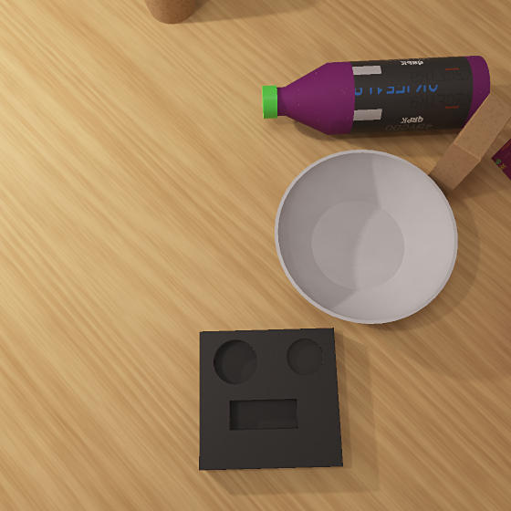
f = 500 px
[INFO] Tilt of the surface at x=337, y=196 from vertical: 54 deg
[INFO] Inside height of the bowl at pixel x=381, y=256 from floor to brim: 35 mm
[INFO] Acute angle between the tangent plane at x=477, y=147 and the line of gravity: 90 deg
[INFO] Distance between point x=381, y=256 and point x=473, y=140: 125 mm
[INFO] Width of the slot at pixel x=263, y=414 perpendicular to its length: 23 mm
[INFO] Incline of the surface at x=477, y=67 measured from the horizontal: 10 deg
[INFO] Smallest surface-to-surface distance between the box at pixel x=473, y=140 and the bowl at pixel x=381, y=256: 5 mm
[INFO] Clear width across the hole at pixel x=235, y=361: 37 mm
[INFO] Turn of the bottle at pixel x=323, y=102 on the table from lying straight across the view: 3 deg
